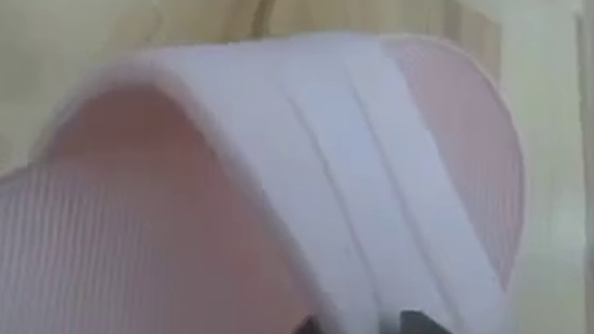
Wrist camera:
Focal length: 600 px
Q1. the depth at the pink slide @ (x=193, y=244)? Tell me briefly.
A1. The depth is 0.141 metres.

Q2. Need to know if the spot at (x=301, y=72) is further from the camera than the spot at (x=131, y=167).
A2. no

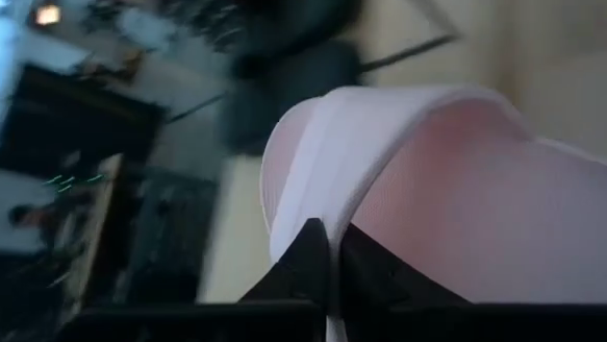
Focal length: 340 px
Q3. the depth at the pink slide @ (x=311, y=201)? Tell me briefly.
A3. The depth is 0.114 metres.

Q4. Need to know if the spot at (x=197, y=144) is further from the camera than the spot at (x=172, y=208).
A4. yes

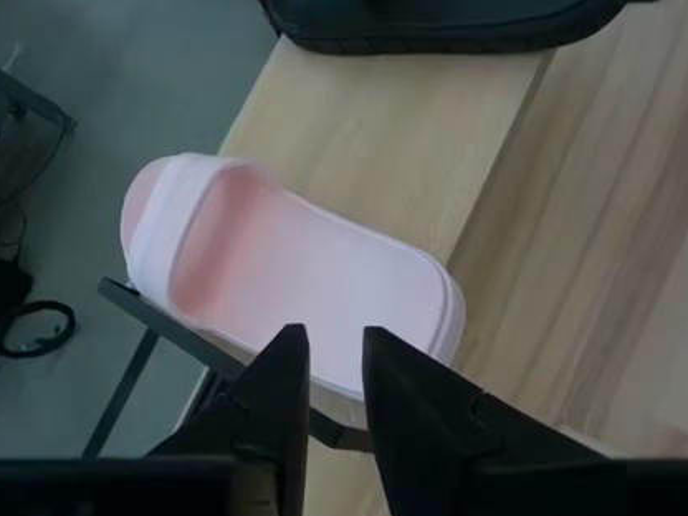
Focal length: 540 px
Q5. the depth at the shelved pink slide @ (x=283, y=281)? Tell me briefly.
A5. The depth is 0.282 metres.

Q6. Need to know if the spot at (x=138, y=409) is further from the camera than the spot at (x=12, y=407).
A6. no

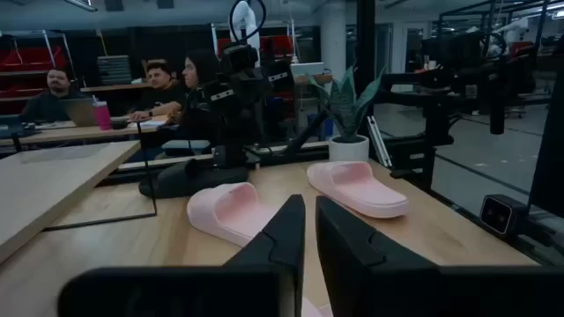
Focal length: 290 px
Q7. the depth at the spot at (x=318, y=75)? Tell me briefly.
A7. The depth is 2.687 metres.

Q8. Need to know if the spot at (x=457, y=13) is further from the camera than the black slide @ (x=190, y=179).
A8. yes

